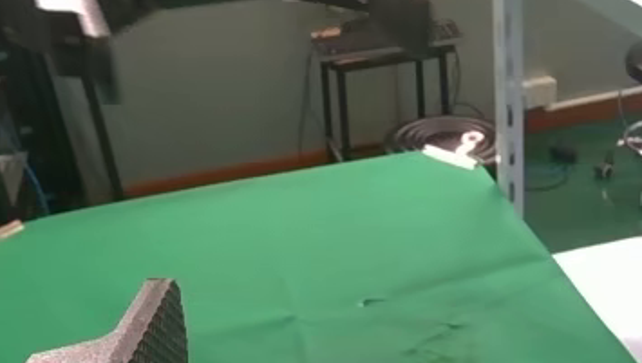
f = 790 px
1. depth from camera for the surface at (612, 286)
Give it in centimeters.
approximately 69.5 centimeters
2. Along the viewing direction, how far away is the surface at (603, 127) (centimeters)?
approximately 204.4 centimeters
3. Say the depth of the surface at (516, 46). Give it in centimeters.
approximately 71.1 centimeters
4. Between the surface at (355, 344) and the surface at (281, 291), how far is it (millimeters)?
approximately 99 millimeters
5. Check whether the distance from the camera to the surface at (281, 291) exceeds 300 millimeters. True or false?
true
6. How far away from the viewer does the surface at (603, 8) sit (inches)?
approximately 21.9 inches
